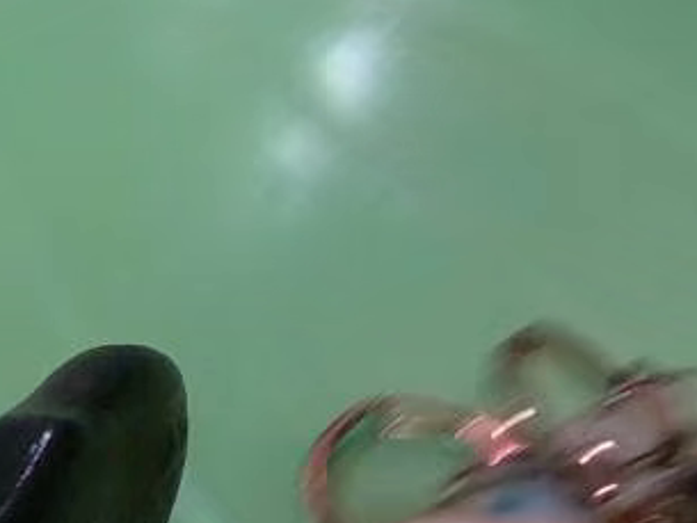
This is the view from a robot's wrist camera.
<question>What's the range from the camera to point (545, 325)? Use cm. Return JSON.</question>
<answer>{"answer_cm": 14.3}</answer>
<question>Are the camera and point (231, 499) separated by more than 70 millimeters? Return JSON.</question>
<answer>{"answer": true}</answer>
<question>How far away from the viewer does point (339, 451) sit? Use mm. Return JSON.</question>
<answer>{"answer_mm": 125}</answer>
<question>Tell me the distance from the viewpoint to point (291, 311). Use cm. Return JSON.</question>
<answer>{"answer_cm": 15.1}</answer>
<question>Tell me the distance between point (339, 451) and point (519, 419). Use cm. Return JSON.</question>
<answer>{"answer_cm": 2.6}</answer>
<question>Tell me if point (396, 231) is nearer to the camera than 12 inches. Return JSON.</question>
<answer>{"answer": true}</answer>
